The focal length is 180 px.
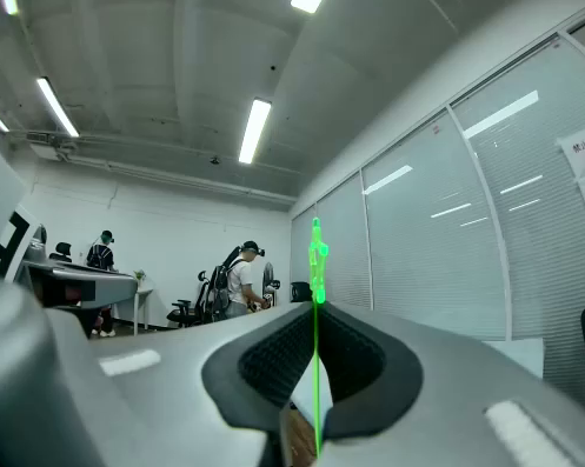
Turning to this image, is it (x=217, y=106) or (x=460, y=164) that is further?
(x=217, y=106)

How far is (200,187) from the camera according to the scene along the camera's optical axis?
3.324 m

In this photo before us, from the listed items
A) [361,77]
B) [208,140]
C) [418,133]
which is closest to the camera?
[418,133]

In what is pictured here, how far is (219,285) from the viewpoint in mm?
1764

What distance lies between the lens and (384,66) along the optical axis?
1.511m

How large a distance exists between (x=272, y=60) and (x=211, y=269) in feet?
12.284

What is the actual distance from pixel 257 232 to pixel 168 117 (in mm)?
3010

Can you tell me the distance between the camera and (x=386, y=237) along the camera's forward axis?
4.956 feet

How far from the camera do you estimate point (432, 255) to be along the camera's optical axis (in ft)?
3.526

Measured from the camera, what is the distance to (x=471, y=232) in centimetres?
81.3

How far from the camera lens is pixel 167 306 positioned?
121.76 inches

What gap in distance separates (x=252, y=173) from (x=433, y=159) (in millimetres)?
3592

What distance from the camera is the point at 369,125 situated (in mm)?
1813

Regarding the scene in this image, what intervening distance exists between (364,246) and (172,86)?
149.69 inches

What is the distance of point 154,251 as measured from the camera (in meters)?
3.195

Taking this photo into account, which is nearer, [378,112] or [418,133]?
[418,133]

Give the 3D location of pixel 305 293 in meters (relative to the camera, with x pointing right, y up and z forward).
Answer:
(0.117, -0.583, 1.702)

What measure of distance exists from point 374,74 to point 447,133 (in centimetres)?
159.0

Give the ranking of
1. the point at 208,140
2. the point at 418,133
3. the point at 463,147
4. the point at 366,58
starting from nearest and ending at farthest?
the point at 463,147 < the point at 418,133 < the point at 366,58 < the point at 208,140

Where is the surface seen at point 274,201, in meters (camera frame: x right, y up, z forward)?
(-0.406, 0.709, 3.978)

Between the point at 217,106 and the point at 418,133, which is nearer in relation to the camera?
the point at 418,133

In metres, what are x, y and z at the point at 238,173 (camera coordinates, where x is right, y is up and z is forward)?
(-1.241, 1.323, 3.835)

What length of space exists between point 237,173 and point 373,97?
3.118 metres
